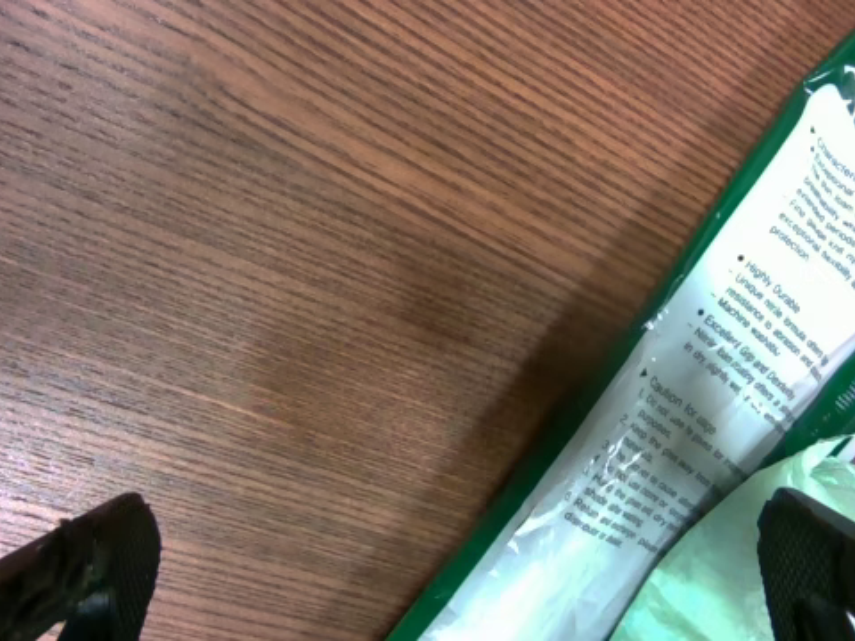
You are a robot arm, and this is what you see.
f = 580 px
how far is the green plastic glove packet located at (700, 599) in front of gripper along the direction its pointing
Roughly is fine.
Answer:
Approximately 32 mm.
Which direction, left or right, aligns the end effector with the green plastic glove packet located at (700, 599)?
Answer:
Right.
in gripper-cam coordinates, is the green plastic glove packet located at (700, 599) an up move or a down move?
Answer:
Down.
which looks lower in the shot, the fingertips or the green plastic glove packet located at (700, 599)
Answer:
The green plastic glove packet located at (700, 599).
